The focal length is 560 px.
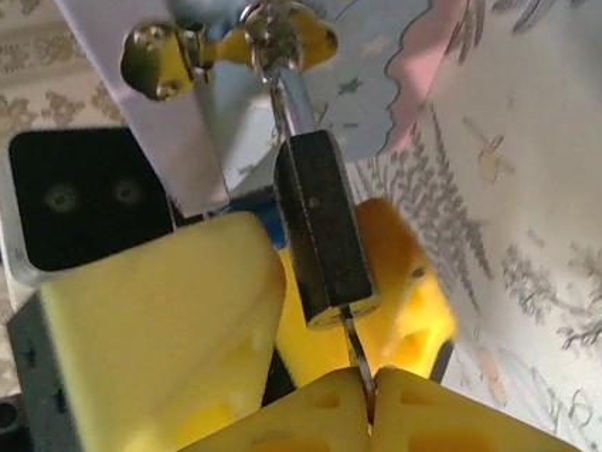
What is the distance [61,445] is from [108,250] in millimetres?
81

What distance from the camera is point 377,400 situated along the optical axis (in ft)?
0.265

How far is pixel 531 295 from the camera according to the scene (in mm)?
122

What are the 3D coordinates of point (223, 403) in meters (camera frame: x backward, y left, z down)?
(-0.085, 0.011, 0.026)

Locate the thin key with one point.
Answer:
[356, 350]

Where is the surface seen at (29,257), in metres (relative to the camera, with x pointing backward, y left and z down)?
(-0.157, 0.072, 0.008)

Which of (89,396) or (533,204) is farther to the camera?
(533,204)

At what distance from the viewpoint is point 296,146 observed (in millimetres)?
88

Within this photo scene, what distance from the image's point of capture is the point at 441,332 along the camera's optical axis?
112 millimetres

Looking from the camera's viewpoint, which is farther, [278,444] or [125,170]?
[125,170]

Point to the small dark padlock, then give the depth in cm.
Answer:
[325, 221], 8.6 cm

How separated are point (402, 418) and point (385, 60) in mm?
80

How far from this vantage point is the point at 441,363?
0.123m

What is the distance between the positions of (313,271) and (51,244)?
101 millimetres

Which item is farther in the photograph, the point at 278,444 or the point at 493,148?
the point at 493,148

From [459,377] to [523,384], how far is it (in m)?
0.054

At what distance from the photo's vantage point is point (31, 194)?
16.1cm

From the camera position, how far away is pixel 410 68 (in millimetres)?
131

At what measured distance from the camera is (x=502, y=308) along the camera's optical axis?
140 mm
